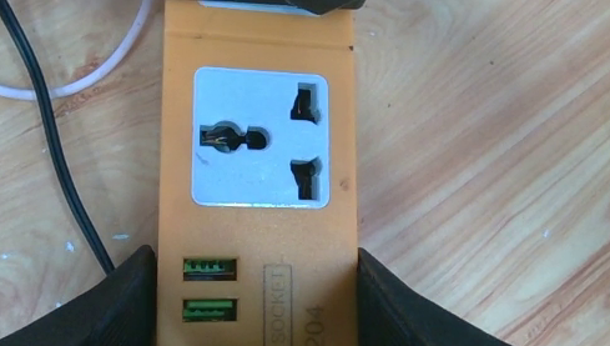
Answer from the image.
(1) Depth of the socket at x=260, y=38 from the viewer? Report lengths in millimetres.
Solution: 132mm
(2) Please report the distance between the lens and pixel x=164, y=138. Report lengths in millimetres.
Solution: 124mm
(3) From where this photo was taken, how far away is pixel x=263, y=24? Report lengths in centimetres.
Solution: 13.3cm
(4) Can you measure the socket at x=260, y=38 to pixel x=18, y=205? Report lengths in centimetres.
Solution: 8.0cm
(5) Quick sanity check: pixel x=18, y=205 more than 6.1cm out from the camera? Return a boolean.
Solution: true
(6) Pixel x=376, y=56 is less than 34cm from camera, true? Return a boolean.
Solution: true
